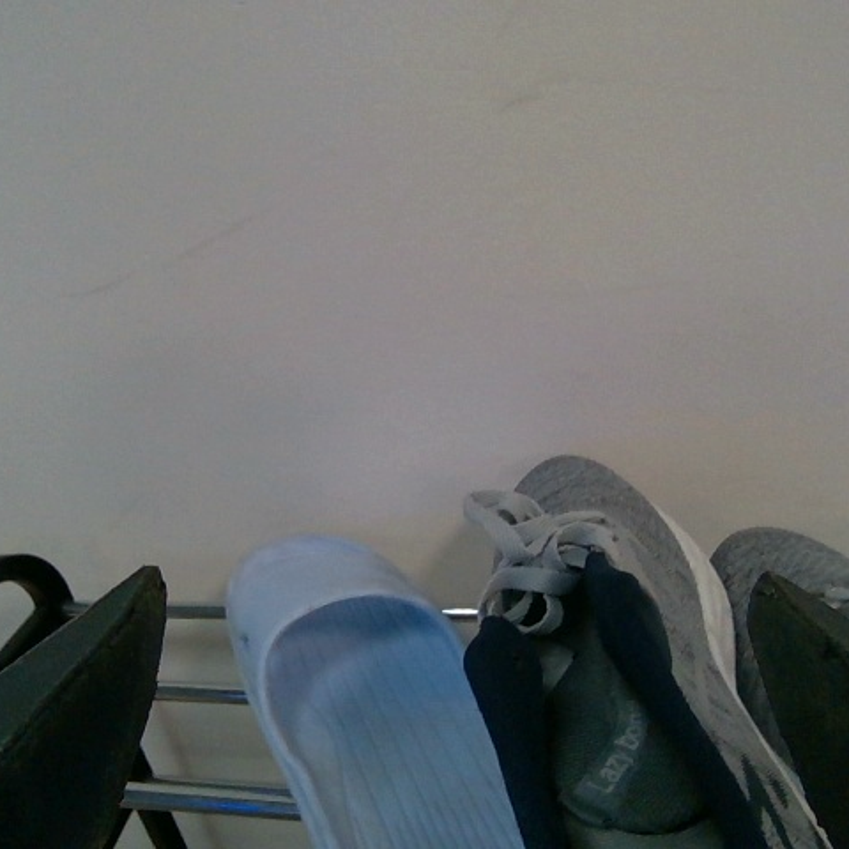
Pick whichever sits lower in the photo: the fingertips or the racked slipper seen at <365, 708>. the racked slipper seen at <365, 708>
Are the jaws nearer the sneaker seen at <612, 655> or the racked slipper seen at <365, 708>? the sneaker
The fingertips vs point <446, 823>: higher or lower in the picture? higher
